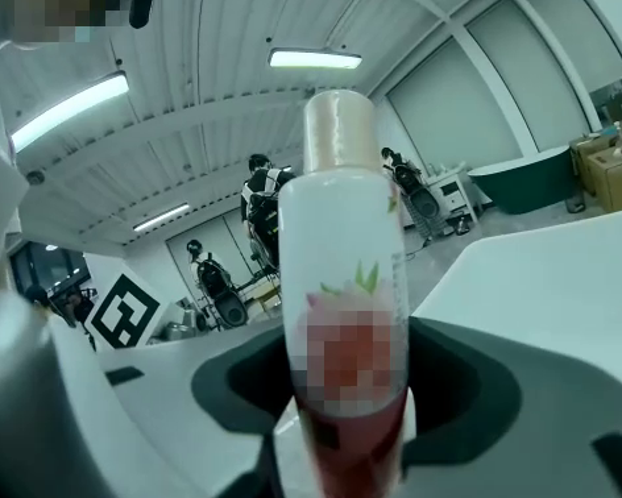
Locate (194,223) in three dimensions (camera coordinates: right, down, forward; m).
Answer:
(-3.293, -0.637, 5.378)

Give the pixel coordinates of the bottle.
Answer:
(344, 306)

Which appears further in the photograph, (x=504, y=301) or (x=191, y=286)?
(x=191, y=286)

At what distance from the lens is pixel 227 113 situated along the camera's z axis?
219.7 centimetres

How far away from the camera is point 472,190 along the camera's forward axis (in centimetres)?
234.1

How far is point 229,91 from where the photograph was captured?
2052mm

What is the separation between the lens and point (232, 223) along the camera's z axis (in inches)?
228.76

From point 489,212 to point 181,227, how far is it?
694.3 centimetres

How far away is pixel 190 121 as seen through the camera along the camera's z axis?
2.049m

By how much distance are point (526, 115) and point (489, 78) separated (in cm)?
73.9

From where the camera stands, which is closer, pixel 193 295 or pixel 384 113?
pixel 384 113

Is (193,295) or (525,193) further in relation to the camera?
(193,295)

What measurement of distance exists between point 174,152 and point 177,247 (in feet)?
11.320

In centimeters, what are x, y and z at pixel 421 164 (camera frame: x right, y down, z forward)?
(204.0, -158.7, 312.8)

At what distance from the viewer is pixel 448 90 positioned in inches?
79.35

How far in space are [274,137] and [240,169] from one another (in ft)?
3.468

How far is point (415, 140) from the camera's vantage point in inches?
117.51

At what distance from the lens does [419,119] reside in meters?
2.701
